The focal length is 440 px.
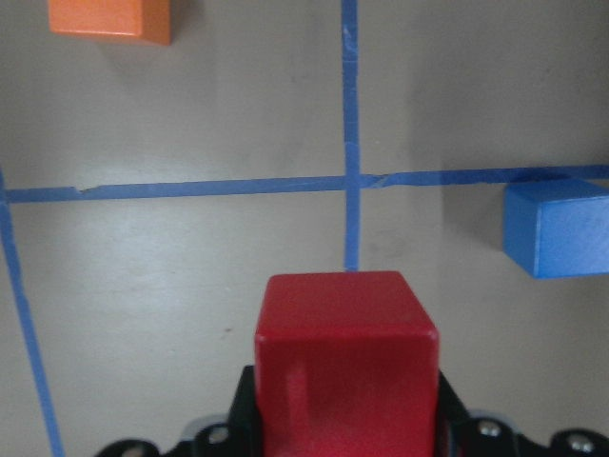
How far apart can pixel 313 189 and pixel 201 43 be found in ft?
0.380

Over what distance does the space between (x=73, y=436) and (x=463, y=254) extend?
1.129 ft

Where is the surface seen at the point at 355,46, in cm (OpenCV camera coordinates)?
(2.8, -11.1, 27.1)

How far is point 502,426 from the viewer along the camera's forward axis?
0.358 ft

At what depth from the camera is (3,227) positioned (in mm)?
308

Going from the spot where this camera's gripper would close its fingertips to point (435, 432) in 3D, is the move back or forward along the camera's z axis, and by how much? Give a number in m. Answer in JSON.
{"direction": "back", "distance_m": 0.029}

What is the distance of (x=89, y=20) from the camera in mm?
232

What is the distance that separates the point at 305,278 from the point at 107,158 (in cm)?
20.3

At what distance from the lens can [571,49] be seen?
27.0 centimetres

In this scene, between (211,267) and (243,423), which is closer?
(243,423)

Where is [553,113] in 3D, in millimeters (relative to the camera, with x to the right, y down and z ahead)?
(156, -72, 282)

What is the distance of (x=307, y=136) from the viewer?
288 mm

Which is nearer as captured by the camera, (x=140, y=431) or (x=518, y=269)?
(x=518, y=269)

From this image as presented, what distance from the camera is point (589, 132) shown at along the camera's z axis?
0.285m

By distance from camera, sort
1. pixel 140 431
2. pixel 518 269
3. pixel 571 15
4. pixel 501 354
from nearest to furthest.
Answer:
pixel 571 15
pixel 518 269
pixel 501 354
pixel 140 431

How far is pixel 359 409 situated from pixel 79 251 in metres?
0.264

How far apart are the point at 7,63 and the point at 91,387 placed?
0.243 m

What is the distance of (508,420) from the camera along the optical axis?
35.2 centimetres

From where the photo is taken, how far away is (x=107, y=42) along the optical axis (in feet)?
0.891

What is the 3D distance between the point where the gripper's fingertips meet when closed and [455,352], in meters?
0.204

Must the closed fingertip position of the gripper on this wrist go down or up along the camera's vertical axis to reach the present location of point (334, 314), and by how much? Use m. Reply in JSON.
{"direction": "up", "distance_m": 0.035}

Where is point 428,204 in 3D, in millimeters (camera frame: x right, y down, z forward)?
(81, -14, 299)

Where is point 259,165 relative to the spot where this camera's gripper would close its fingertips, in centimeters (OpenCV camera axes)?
(-4.5, -10.0, 13.4)

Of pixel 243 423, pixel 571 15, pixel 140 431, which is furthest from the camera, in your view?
pixel 140 431

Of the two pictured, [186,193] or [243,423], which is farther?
[186,193]

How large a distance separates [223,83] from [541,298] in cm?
26.9

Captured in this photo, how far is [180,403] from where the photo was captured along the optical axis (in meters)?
0.350
